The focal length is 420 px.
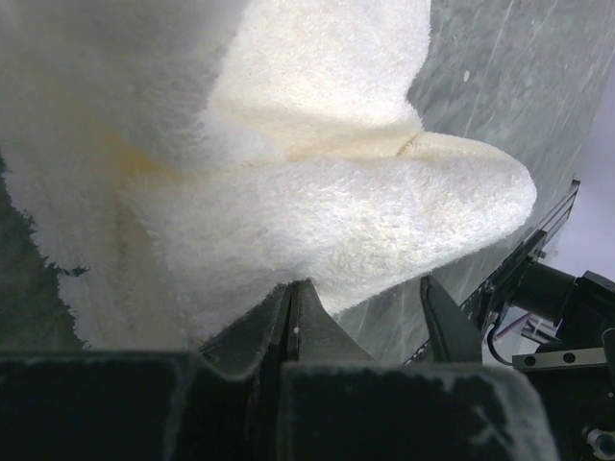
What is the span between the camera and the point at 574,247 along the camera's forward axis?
2.426 feet

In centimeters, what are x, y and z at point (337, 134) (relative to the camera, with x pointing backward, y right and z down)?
(-13.9, 1.0, -3.2)

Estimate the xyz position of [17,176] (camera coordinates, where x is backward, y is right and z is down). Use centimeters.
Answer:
(-9.1, -6.4, -1.2)

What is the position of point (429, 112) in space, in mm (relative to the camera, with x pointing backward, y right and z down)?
(-223, 66, -63)

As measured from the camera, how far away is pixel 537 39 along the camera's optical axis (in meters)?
0.307

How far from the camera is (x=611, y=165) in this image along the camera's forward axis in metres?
0.653

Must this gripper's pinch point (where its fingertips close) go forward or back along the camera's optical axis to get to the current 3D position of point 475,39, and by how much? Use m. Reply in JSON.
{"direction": "forward", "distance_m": 0.083}

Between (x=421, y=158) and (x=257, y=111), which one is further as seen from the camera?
(x=421, y=158)

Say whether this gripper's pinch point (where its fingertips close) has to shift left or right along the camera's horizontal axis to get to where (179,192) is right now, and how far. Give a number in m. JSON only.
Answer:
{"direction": "left", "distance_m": 0.026}

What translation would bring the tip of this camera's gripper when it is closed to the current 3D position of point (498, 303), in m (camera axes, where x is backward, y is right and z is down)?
(-0.330, 0.227, 0.066)

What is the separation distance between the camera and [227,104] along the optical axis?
11.5 centimetres

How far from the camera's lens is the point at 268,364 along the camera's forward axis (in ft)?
0.231

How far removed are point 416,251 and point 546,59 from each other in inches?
11.93

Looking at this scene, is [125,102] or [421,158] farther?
[421,158]

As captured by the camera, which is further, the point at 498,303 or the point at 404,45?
the point at 498,303

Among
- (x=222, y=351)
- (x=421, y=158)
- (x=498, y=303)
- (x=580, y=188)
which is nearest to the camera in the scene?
(x=222, y=351)

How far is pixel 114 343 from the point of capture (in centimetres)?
11.6

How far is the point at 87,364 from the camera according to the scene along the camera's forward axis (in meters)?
0.034

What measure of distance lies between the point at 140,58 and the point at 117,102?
11mm

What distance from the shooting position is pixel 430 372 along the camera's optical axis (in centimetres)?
3.3

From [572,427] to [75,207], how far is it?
0.808 feet

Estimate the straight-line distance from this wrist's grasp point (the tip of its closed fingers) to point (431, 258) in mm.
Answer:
48

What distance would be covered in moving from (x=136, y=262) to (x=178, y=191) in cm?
2.1

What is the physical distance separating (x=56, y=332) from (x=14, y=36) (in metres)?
0.074

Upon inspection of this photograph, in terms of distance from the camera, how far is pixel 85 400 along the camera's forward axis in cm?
3.2

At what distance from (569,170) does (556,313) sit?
9.18 inches

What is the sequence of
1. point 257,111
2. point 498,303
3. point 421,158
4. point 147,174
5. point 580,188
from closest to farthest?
point 147,174 → point 257,111 → point 421,158 → point 498,303 → point 580,188
